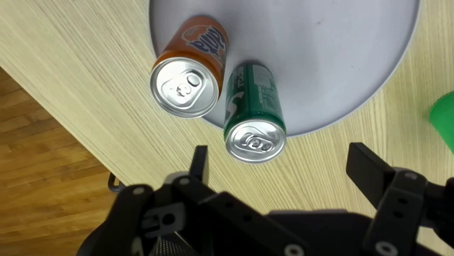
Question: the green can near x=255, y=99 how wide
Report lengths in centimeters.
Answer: Roughly 5.1 cm

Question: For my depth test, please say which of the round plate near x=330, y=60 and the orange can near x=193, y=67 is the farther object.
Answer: The round plate

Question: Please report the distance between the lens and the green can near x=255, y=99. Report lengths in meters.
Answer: Roughly 0.231 m

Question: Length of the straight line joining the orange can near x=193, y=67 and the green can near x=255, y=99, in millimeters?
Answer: Roughly 67 mm

